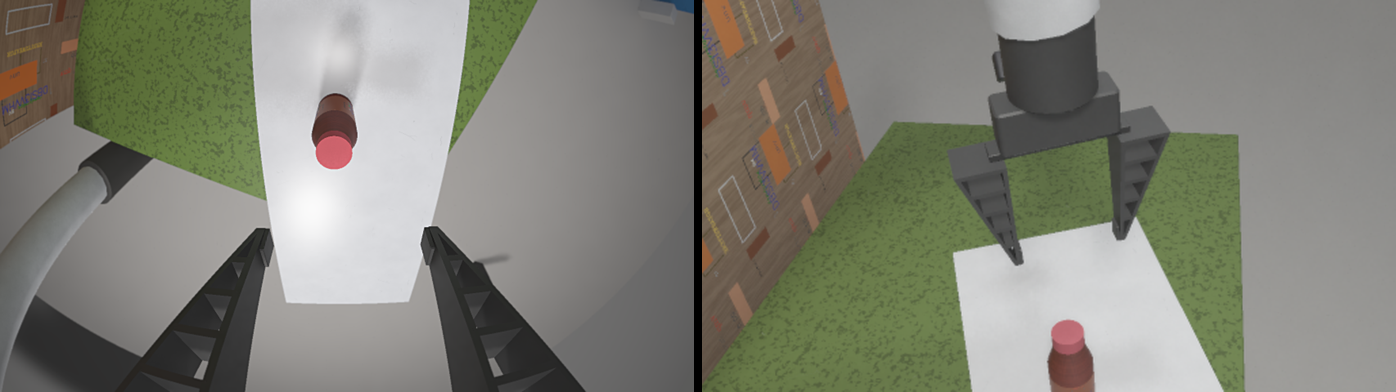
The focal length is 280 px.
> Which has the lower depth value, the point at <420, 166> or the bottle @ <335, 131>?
the bottle @ <335, 131>
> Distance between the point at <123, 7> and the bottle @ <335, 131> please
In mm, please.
353 mm
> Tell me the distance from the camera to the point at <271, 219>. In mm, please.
422 mm
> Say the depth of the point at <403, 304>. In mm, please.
2027 mm
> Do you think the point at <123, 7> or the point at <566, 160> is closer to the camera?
the point at <123, 7>
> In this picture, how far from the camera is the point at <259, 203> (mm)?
1472 mm
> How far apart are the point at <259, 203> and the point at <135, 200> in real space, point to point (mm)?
868 mm
